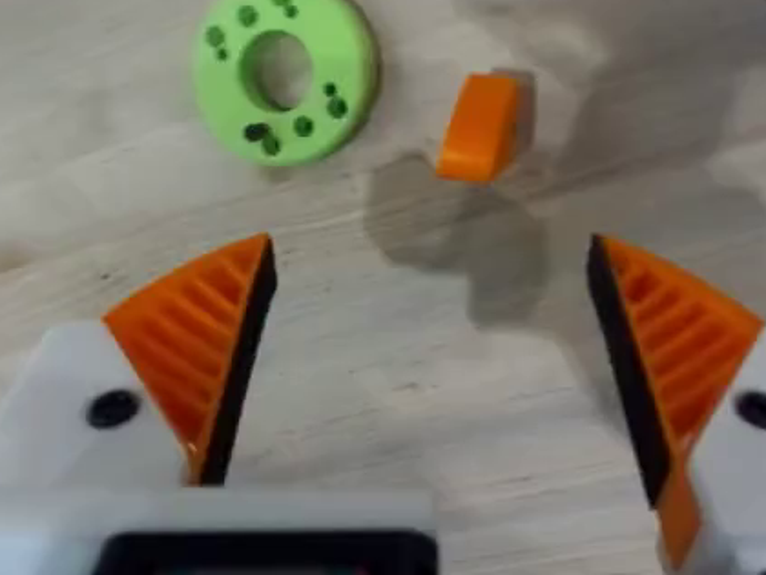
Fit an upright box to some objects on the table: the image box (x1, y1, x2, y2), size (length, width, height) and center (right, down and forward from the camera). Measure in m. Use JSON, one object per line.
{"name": "orange plastic block", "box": [436, 73, 520, 183], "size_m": [0.040, 0.023, 0.090], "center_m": [0.044, -0.066, 0.267]}

